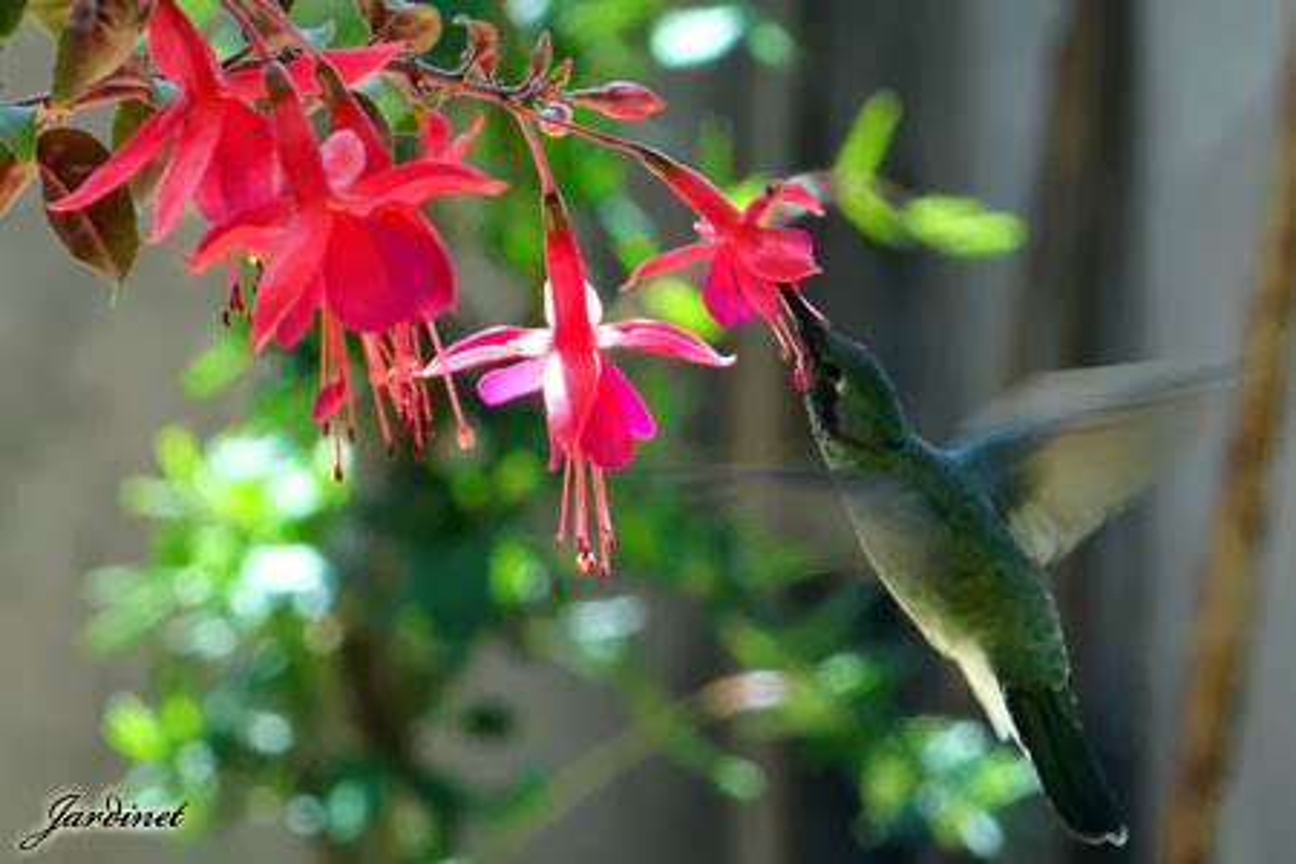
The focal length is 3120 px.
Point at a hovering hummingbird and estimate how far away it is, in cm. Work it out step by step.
Position in the image: (992, 531)
Edge pixels: (784, 289), (1124, 836)
Size in pixels = sqrt((1124 - 784)^2 + (836 - 289)^2) = 644 px
Real size: about 9.3 cm
Distance = focal length * real size / size in pixels = 3120 * 9.3 / 644 = 45.1 cm
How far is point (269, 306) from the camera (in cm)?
31.1
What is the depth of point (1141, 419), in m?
0.43
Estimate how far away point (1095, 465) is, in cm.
44.4
